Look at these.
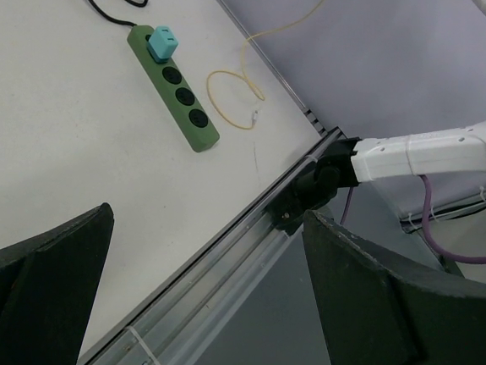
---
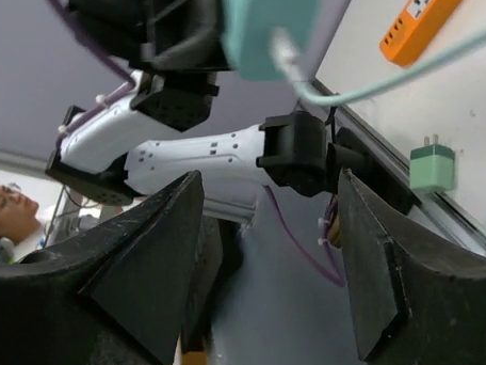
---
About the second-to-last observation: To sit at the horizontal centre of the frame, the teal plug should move right.
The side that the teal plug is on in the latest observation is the right.
